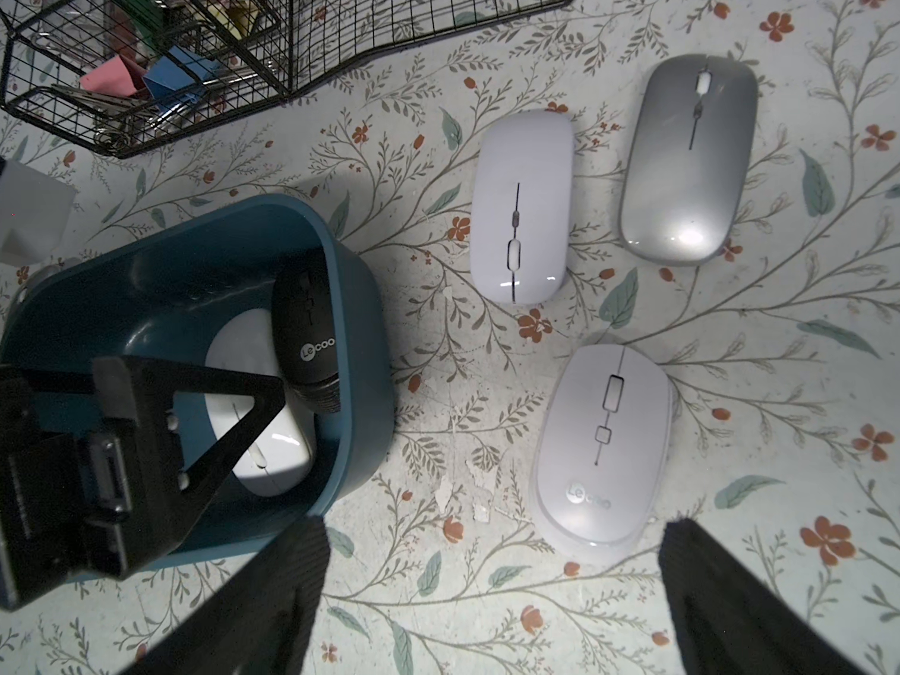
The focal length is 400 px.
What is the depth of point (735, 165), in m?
0.201
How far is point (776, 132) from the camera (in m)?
0.219
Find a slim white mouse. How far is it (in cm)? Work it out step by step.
Location: (604, 441)
Edge pixels: (540, 437), (662, 470)
Apparent span = √((662 − 540)² + (470 − 437)²) = 126 px
True span ≈ 5.8 cm
Depth = focal length × true span / apparent span = 400 × 5.8 / 126 = 18.4 cm
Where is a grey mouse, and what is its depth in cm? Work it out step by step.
Location: (687, 168)
Edge pixels: (666, 264), (711, 56)
Apparent span = √((711 − 666)² + (264 − 56)²) = 213 px
True span ≈ 11.0 cm
Depth = focal length × true span / apparent span = 400 × 11.0 / 213 = 20.7 cm
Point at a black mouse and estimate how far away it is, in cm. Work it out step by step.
Location: (303, 305)
Edge pixels: (296, 255), (311, 407)
Apparent span = √((311 − 296)² + (407 − 255)²) = 153 px
True span ≈ 9.1 cm
Depth = focal length × true span / apparent span = 400 × 9.1 / 153 = 23.8 cm
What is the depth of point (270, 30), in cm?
32.4
